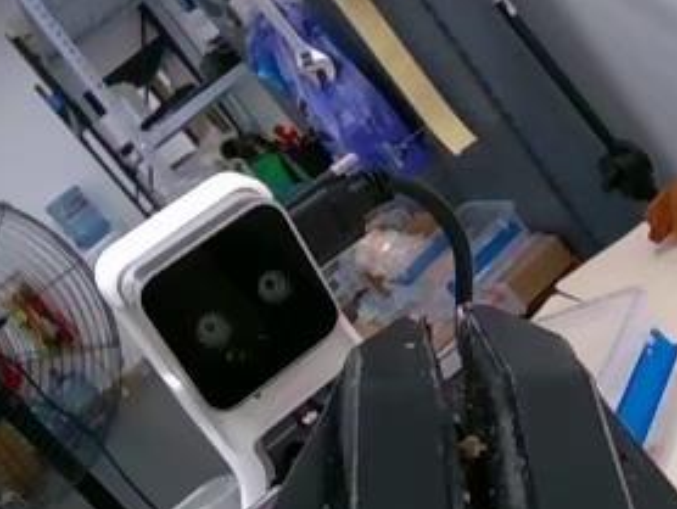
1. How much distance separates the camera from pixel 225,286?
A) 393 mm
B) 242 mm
B
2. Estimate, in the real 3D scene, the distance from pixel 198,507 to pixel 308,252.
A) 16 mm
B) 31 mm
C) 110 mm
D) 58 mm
C
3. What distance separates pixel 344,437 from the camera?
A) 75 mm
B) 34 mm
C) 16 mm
A
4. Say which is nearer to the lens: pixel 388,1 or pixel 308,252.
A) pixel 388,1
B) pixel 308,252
B
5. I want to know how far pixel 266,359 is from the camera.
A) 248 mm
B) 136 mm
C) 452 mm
A
